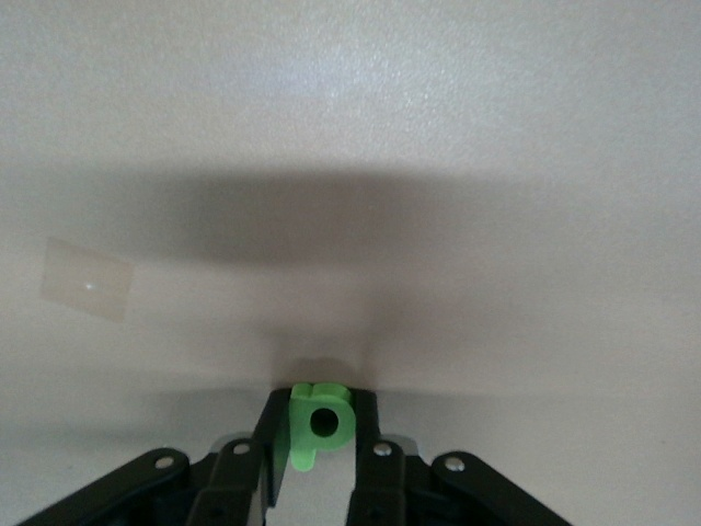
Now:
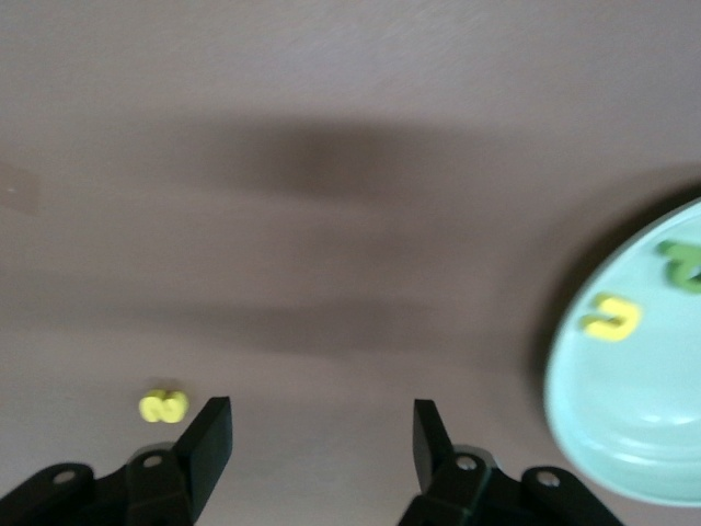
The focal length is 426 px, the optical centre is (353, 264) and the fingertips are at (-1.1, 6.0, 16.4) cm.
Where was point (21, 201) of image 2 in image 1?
[103, 300]
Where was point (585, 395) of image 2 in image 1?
out of view
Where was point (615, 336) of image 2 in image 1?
out of view
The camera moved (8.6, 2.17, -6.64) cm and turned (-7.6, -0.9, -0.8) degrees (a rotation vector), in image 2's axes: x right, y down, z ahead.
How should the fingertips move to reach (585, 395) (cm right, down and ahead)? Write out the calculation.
In image 1: out of view, so can't triangulate
Depth by eye ≈ 24.3 cm
Right of the camera ≈ 13.4 cm
Down from the camera ≈ 7.5 cm
Offset = (right, down, depth) - fingertips = (13.4, 7.5, 24.3) - (-1.1, 6.0, 16.4) = (14.5, 1.5, 7.9) cm
Between the fingers? no
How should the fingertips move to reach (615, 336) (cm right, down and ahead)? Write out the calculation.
In image 1: out of view, so can't triangulate
Depth by eye ≈ 22.4 cm
Right of the camera ≈ 13.9 cm
Down from the camera ≈ 3.9 cm
Offset = (right, down, depth) - fingertips = (13.9, 3.9, 22.4) - (-1.1, 6.0, 16.4) = (15.0, -2.1, 6.0) cm
Between the fingers? no
